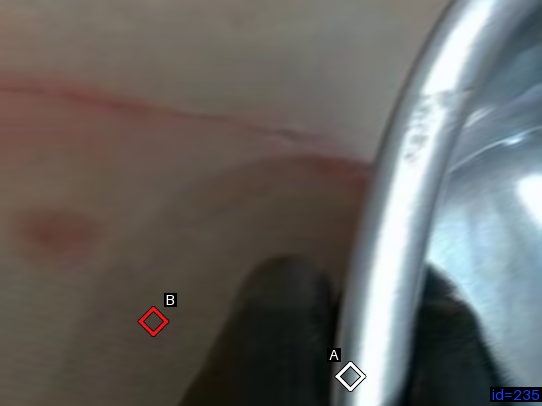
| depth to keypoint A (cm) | 6.3 |
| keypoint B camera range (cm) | 11.9 |
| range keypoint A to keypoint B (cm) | 6.3 |
